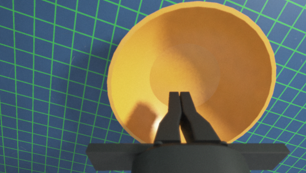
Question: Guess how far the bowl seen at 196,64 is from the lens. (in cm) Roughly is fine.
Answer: 14

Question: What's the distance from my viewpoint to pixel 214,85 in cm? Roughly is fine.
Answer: 15

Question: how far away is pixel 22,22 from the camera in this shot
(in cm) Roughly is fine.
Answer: 14

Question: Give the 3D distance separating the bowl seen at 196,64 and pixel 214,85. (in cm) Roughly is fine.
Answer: 3

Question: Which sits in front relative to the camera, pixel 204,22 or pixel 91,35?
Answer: pixel 204,22

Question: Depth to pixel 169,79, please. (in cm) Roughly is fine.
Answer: 15

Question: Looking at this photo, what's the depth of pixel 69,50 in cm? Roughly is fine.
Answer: 15

